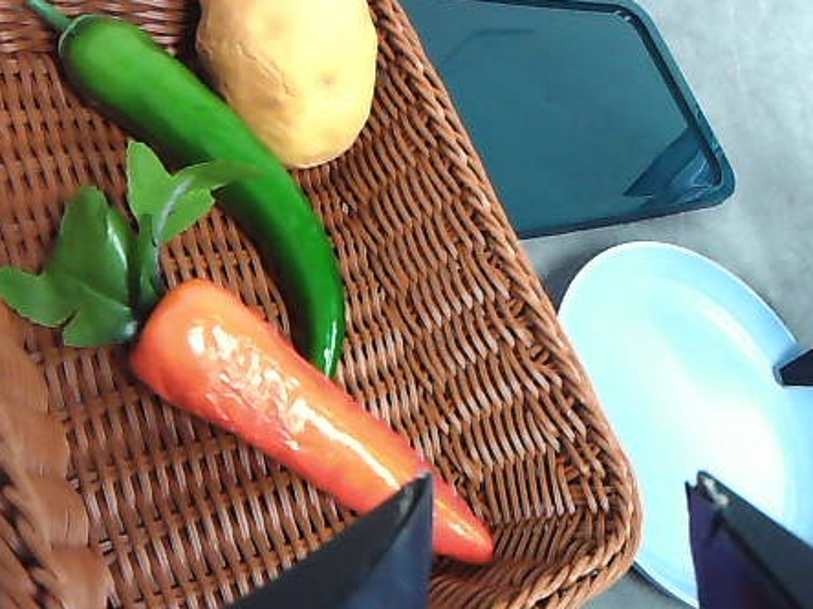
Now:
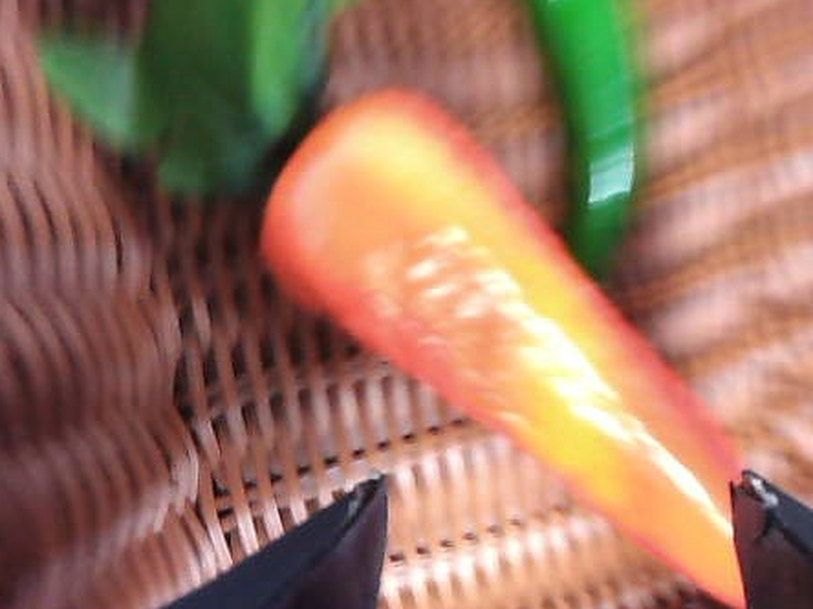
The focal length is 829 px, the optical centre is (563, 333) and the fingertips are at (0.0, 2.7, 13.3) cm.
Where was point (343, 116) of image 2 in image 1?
[178, 290]
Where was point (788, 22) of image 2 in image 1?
[416, 238]
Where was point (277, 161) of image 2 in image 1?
[141, 320]
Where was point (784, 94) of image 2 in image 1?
[419, 276]
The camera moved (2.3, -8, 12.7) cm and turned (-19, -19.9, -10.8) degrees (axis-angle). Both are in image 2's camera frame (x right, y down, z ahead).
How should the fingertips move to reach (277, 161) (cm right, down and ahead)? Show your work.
Match in image 1: (141, 320)
Lens distortion: small
With the camera's turn undone = (141, 320) rotated by (19, 19.9, 10.8) degrees = (478, -3)
Parallax in x = 478 - 277 = 201 px
Pixels from centre = 478 - 563 = -85 px
Depth = (focal length * move right - pixels from centre * move ahead) / parallax = (829 * 2.3 - (-85) * 12.7) / 201 = (1906.7 - (-1079.5)) / 201 = 2986.2 / 201 = 14.9 cm
Right of the camera = (x - centre x) * depth / focal length = (277 - 563) * 14.9 / 829 = -5.1 cm
Down from the camera = (y - centre y) * depth / focal length = (161 - 333) * 14.9 / 829 = -3.1 cm
From the fingertips = (right, down, depth) - fingertips = (-5.1, -3.1, 14.9) - (0.0, 2.7, 13.3) = (-5.1, -5.8, 1.6) cm
Would closing now pinch that exact spot? no
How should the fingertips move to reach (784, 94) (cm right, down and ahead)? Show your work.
Match in image 1: (419, 276)
Lens distortion: small
With the camera's turn undone = (419, 276) rotated by (19, 19.9, 10.8) degrees = (754, -20)
Parallax in y = -20 - 94 = -114 px
Pixels from centre = -20 - 333 = -353 px
Depth = (focal length * move down - pixels from centre * move ahead) / parallax = (829 * (-8) - (-353) * 12.7) / (-114) = (-6632 - (-4483.1)) / (-114) = -2148.9 / (-114) = 18.9 cm
Right of the camera = (x - centre x) * depth / focal length = (784 - 563) * 18.9 / 829 = 5.0 cm
Down from the camera = (y - centre y) * depth / focal length = (94 - 333) * 18.9 / 829 = -5.4 cm
From the fingertips = (right, down, depth) - fingertips = (5.0, -5.4, 18.9) - (0.0, 2.7, 13.3) = (5.0, -8.1, 5.6) cm
Would closing now pinch that exact spot? no
